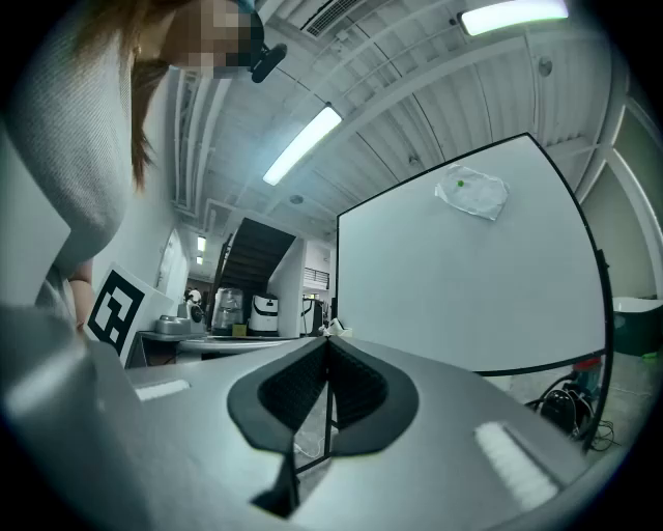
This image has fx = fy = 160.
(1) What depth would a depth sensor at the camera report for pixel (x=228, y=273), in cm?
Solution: ~310.5 centimeters
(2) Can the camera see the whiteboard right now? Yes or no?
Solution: Yes
